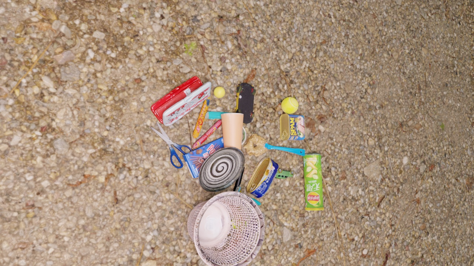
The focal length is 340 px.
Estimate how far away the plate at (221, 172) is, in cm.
113.6
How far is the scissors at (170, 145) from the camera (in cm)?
110.7
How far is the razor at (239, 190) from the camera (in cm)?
120.0
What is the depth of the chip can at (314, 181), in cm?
131.2
